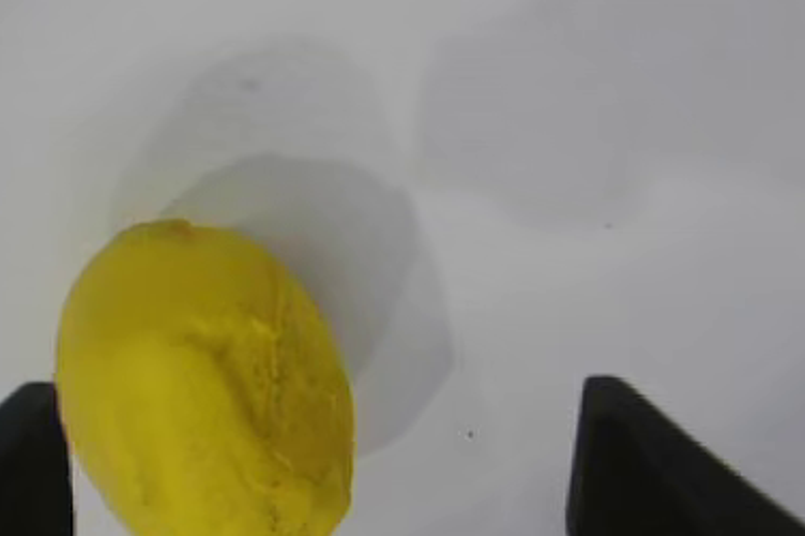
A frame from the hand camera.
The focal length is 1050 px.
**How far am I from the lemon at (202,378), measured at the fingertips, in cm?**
roughly 6.1 cm

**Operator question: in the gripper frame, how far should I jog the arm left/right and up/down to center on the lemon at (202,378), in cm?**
left by 1.9 cm, then down by 2.4 cm

